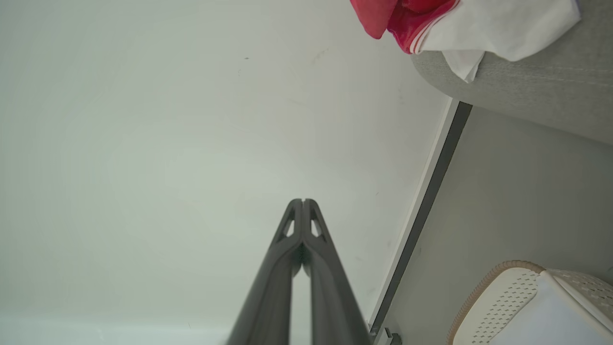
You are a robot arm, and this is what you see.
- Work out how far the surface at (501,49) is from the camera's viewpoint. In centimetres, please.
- Approximately 15.8 cm
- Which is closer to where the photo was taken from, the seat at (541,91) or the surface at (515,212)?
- The seat at (541,91)
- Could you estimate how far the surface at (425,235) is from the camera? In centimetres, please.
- Approximately 80.4 cm
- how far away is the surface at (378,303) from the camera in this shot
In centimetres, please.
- Approximately 98.9 cm
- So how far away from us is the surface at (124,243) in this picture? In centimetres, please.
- Approximately 75.6 cm
